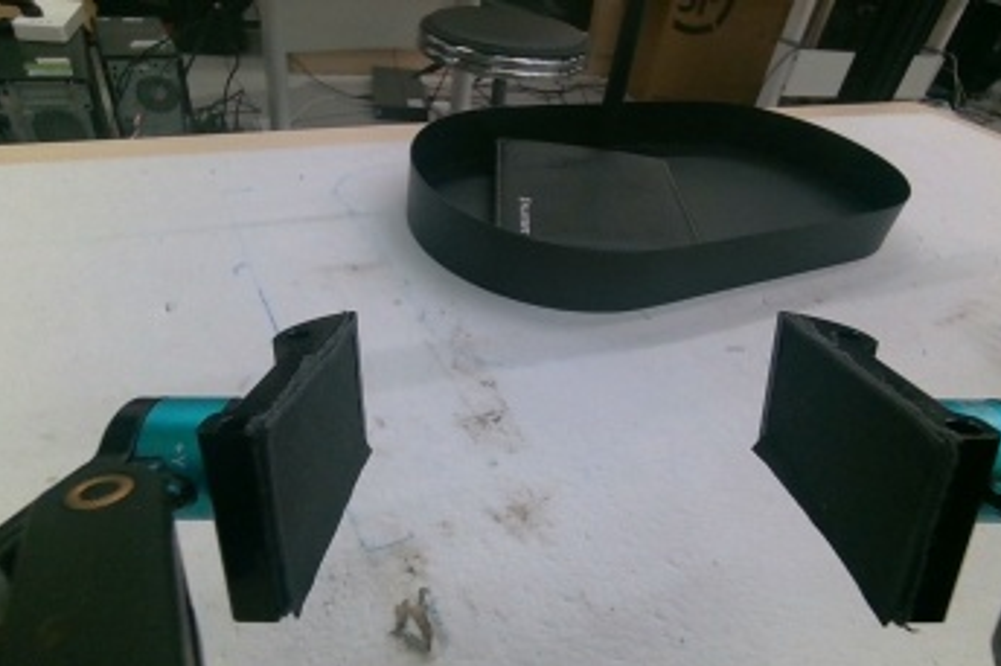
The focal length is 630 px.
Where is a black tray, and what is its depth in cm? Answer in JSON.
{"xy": [792, 196], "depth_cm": 39.9}
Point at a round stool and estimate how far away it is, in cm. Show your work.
Location: (493, 42)
Edge pixels: (426, 55), (586, 55)
Apparent size = 586 - 426 = 160 px
True size: about 28.5 cm
Distance from the camera = focal length * true size / apparent size = 630 * 28.5 / 160 = 112.2 cm
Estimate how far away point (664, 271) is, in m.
0.265
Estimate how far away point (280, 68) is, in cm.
163.7
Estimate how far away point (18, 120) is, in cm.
112.8
